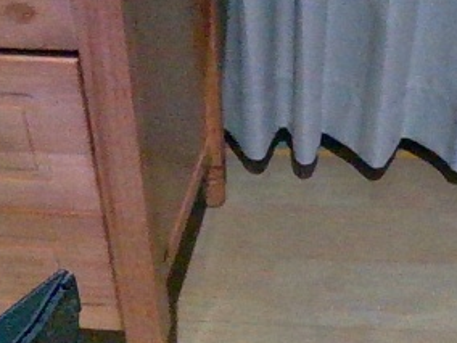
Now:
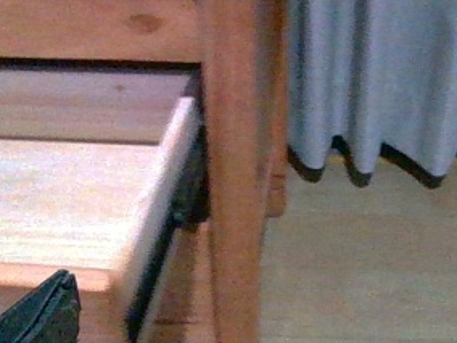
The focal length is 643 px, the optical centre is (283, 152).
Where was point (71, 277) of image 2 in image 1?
on the gripper
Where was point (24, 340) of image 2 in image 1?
on the gripper
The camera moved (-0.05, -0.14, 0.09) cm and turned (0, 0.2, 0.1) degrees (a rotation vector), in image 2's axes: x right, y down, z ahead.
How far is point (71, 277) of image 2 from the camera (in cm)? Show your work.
In image 1: it moves with the camera, so can't triangulate
Depth ≈ 9.9 cm
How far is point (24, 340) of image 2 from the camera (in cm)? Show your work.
In image 1: it moves with the camera, so can't triangulate
Depth ≈ 8.3 cm
